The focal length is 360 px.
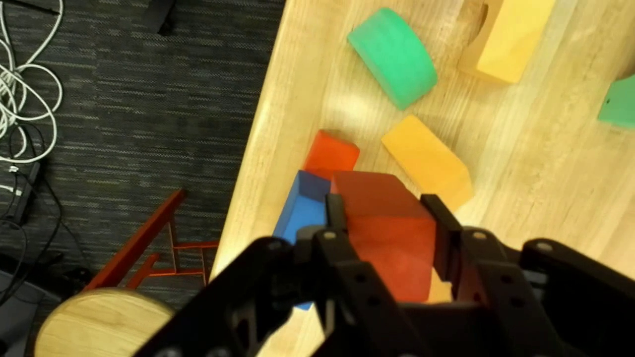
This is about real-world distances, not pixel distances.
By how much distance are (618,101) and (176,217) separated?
1281 mm

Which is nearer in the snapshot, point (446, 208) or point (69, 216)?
point (446, 208)

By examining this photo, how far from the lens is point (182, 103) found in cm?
121.2

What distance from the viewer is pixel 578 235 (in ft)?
1.191

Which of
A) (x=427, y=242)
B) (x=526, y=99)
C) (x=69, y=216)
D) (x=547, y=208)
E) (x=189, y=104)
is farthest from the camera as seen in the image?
(x=69, y=216)

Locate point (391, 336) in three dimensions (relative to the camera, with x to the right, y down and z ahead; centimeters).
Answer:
(1.5, 3.2, 7.3)

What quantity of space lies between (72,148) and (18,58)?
1.018 ft

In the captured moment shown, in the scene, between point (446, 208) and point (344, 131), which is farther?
point (344, 131)

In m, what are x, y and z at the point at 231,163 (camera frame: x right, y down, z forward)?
(-0.302, -0.053, 1.271)

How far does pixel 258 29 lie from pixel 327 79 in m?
0.959

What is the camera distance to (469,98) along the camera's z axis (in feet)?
1.069

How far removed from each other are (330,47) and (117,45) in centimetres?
111.4

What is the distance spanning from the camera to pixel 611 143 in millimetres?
340

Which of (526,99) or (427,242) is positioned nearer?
(427,242)

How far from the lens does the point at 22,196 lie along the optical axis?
1.238 meters

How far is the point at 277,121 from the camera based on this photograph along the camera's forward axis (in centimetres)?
32.4

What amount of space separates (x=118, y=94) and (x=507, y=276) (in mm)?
1342

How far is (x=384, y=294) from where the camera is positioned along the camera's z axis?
90 millimetres

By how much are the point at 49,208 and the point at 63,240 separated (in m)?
0.128

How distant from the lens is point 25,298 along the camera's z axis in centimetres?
122.9

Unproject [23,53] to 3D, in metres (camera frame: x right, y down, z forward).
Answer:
(-0.931, -0.395, 1.153)

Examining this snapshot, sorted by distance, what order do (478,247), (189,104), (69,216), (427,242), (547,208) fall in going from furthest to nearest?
(69,216) → (189,104) → (547,208) → (427,242) → (478,247)

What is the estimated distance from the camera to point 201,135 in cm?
124.1
